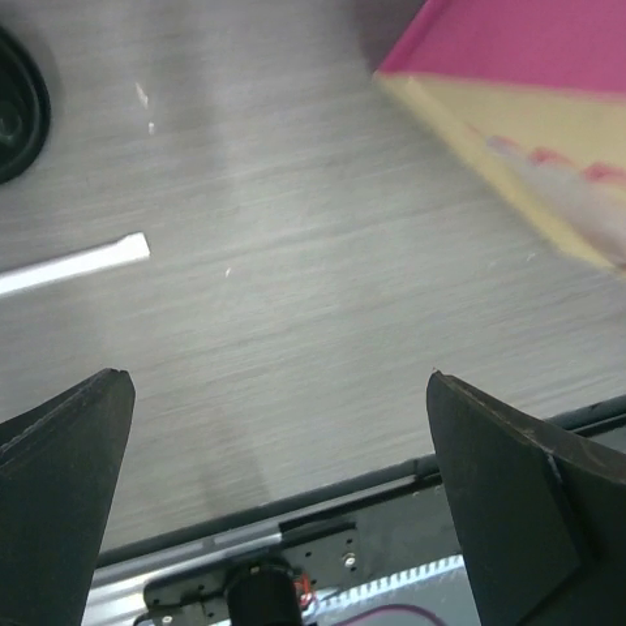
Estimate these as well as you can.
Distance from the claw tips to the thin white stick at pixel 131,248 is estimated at 21.1 centimetres.
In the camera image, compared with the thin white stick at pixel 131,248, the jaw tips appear lower.
